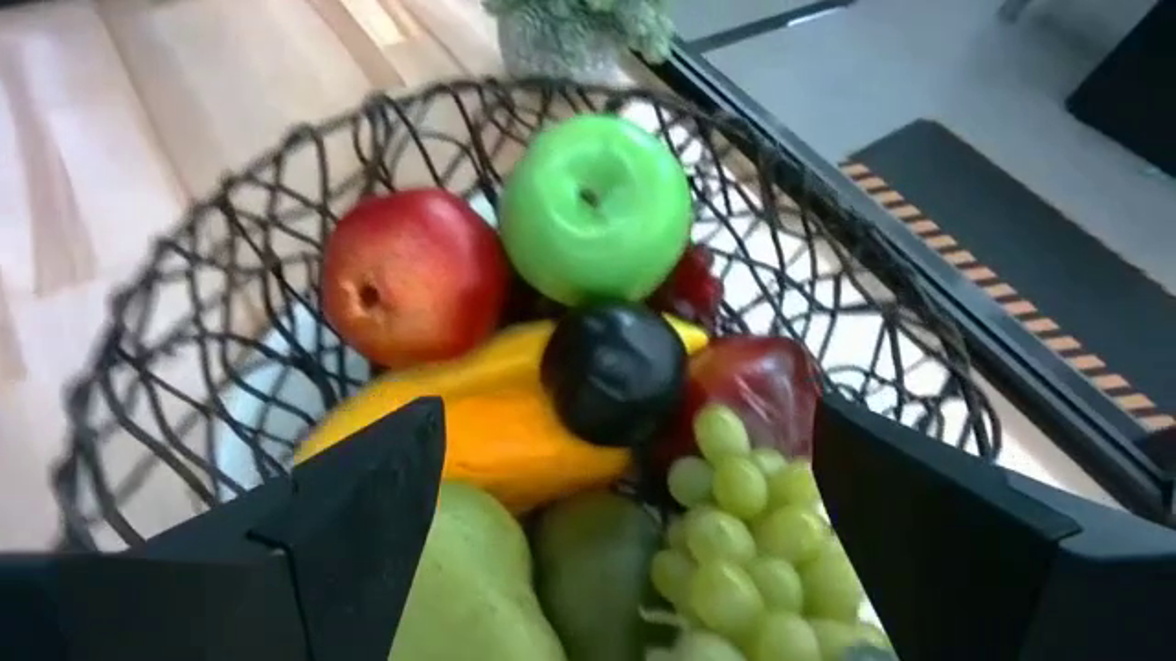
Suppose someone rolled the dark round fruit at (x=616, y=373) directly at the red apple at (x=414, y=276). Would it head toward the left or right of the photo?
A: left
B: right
A
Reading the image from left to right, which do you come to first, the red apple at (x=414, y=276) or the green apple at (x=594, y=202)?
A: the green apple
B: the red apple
B
